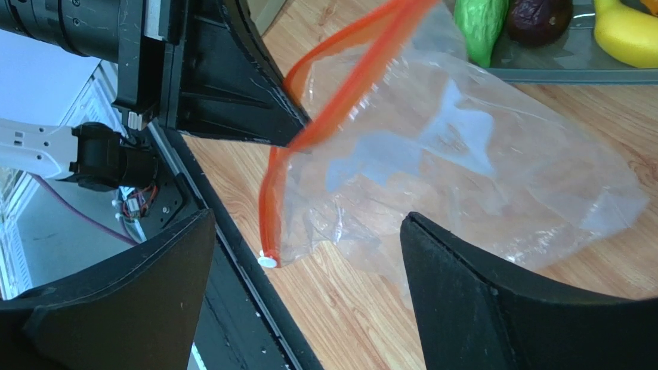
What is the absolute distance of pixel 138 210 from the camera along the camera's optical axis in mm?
621

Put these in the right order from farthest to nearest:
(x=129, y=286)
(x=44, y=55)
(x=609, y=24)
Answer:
(x=44, y=55) > (x=609, y=24) > (x=129, y=286)

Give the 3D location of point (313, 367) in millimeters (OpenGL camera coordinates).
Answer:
(-19, -213, -453)

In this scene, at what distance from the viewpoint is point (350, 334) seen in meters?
0.429

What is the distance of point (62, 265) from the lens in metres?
0.727

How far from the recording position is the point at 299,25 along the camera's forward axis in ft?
1.684

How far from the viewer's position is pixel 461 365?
0.309ft

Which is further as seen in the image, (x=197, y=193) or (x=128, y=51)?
(x=197, y=193)

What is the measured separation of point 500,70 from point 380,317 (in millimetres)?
278

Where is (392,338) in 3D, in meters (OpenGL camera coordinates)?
(0.065, -0.159, -0.407)

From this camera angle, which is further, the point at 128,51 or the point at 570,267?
the point at 570,267

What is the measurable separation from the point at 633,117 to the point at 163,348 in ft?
1.282

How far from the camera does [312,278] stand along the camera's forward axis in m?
0.460

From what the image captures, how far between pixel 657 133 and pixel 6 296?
115.5 cm

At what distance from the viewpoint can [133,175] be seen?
0.570 meters

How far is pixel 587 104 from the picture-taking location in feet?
1.141

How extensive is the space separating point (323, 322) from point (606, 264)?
28.0 centimetres
